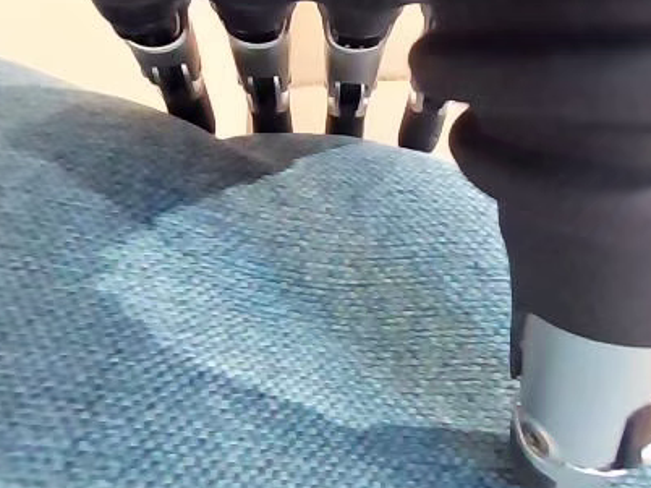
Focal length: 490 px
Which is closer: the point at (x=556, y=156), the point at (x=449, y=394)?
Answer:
point at (x=556, y=156)
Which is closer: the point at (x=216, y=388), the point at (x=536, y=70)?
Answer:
point at (x=536, y=70)
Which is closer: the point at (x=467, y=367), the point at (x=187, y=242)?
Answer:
point at (x=467, y=367)
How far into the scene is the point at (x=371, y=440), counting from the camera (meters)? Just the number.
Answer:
0.109
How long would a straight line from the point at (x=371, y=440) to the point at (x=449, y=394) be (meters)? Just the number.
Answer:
0.020
